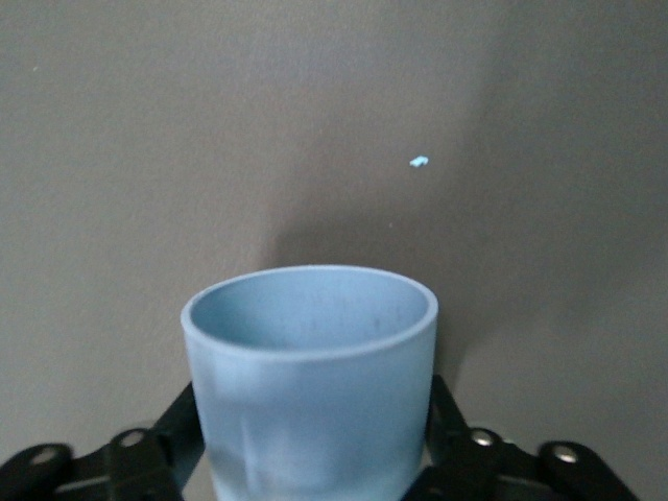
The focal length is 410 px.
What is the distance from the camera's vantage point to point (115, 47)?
0.571ft

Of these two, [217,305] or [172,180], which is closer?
[217,305]

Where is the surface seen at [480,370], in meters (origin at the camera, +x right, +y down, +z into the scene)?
(0.067, 0.055, 0.188)

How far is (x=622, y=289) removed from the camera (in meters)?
0.18

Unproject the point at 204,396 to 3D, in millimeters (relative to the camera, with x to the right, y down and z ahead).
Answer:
(-38, 41, 115)

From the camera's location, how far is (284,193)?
0.590ft

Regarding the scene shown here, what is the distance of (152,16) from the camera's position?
0.560ft

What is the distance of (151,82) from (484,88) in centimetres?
14.3

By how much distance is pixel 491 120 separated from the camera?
0.17 m

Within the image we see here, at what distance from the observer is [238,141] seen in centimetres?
17.7

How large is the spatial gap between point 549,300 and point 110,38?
8.85 inches

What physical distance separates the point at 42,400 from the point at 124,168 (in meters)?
0.13

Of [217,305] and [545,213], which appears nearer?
[217,305]

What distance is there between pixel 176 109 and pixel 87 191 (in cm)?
5.8

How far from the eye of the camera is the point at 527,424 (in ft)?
0.62

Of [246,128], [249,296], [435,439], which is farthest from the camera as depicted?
[246,128]

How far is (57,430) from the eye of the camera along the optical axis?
21.0cm

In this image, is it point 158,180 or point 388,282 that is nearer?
point 388,282

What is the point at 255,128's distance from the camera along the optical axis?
176 mm

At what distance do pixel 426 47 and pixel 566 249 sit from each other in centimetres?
10.5

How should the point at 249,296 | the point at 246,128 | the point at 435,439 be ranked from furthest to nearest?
the point at 246,128 > the point at 249,296 > the point at 435,439

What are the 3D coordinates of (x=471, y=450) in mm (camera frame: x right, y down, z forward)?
(35, 51, 104)

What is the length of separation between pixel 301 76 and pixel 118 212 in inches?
4.11
